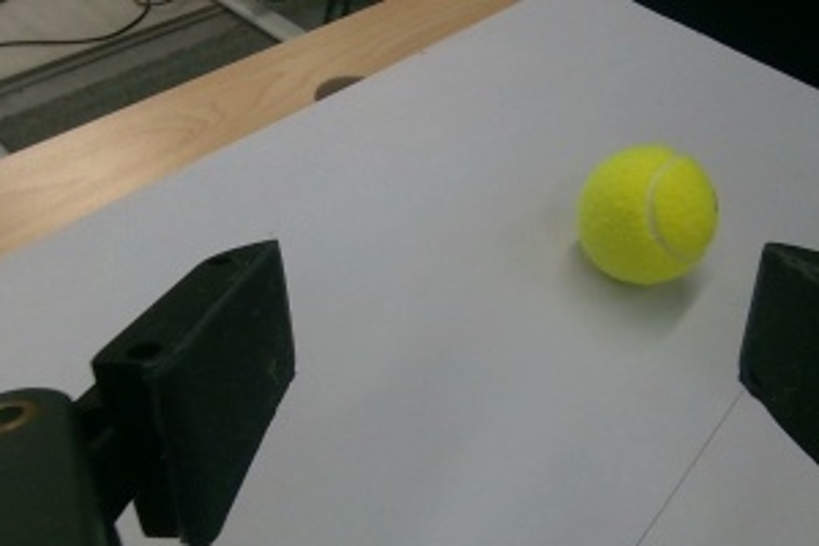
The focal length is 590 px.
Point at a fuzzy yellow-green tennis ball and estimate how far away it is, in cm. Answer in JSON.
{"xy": [648, 206], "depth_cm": 26.2}
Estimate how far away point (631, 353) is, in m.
0.282
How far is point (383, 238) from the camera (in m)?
0.309
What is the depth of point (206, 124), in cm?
38.5
